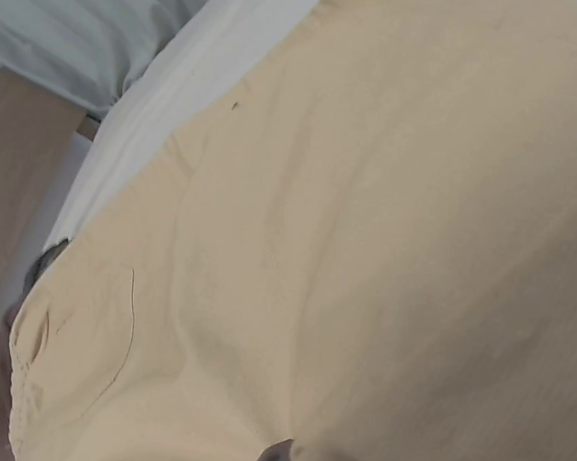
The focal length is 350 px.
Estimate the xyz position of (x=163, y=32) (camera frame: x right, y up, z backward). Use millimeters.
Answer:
(-414, 657, -1064)

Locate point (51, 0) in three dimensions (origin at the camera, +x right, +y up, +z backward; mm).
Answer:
(-781, 774, -935)

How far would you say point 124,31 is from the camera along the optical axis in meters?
1.060

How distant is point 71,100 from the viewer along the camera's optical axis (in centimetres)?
121.6

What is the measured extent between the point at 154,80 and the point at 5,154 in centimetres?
62.4

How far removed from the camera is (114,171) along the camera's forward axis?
1.829ft

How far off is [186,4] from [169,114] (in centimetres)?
83.7

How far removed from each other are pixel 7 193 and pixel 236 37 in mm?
949

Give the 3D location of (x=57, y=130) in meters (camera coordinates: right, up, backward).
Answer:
(-0.831, 0.373, -1.132)

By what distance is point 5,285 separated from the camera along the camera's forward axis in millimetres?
827

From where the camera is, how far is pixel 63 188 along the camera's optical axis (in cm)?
109.5

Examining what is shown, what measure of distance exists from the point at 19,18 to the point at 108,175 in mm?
969

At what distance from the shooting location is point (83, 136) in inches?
48.85

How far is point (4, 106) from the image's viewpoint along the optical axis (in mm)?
1013

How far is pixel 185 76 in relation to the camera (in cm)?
51.5

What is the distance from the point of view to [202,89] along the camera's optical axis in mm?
392
